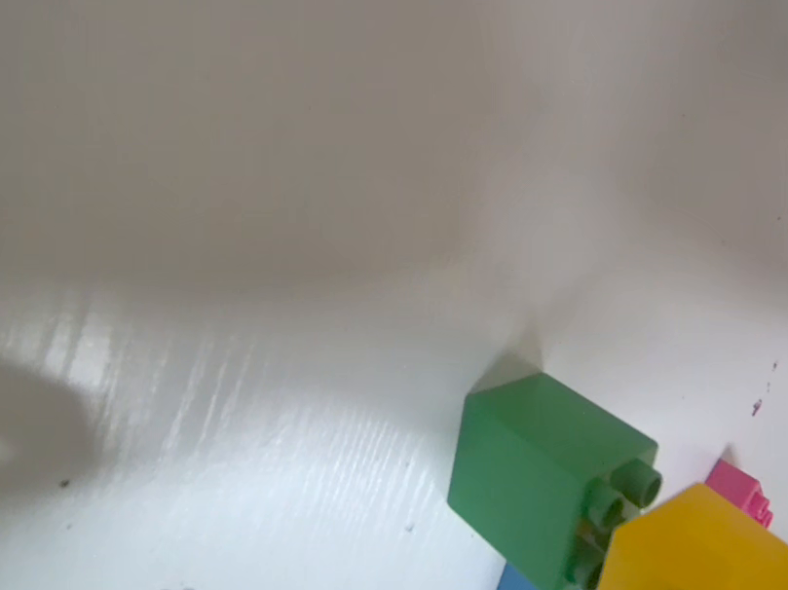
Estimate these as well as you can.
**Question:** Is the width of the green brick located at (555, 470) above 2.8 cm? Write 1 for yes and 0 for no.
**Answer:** 1

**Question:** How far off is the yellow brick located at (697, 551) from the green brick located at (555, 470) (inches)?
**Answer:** Around 1.2 in.

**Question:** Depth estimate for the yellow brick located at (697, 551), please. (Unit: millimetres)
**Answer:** 134 mm, roughly.

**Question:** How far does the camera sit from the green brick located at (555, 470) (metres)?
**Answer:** About 0.145 m from the camera.

